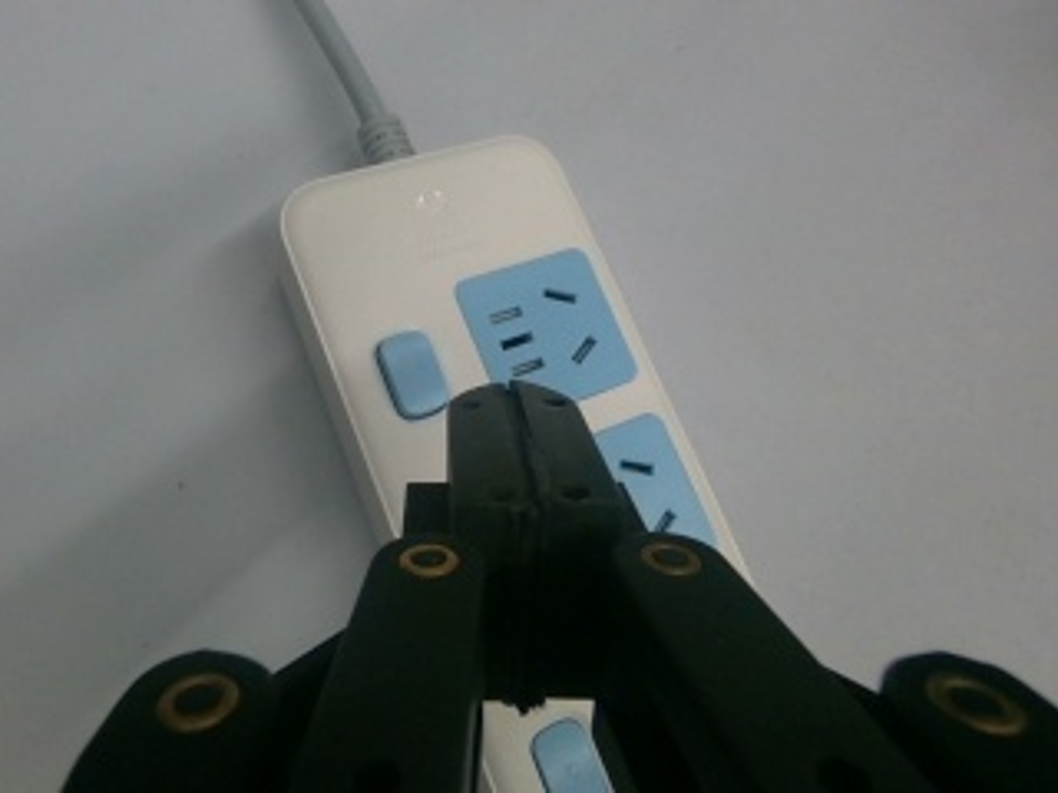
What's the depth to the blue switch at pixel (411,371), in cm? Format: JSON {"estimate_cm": 15.4}
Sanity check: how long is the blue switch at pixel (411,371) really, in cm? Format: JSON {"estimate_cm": 1.8}
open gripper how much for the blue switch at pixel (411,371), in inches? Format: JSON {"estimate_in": 0.5}
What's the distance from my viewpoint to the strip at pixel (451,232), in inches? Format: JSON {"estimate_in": 6.5}
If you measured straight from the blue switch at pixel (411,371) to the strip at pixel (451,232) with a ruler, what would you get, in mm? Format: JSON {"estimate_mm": 35}
